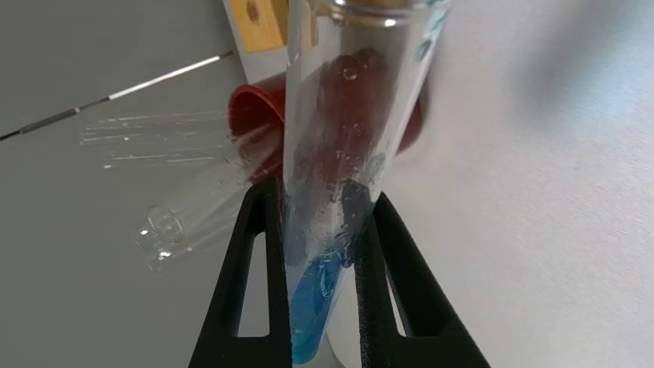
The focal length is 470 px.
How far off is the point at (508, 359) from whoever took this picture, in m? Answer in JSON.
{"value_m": 0.320}
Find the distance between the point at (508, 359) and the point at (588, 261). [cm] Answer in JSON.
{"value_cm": 11.1}
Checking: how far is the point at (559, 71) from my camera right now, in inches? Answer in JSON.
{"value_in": 8.4}
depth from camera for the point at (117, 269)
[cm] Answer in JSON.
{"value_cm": 40.2}
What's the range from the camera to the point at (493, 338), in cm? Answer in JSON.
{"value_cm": 32.4}
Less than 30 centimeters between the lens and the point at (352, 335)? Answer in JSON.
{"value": false}
